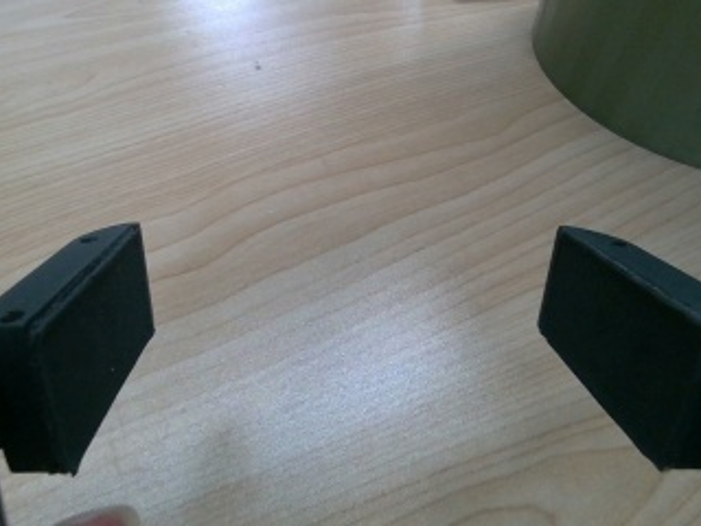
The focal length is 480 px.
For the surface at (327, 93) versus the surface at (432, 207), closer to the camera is the surface at (432, 207).
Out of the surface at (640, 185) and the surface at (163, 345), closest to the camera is the surface at (163, 345).
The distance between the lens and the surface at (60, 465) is 6.7 centimetres.
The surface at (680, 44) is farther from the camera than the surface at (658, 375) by 9.6 centimetres.
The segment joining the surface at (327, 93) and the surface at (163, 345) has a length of 13.2 centimetres.
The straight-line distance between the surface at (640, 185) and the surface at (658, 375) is 13.9 centimetres.
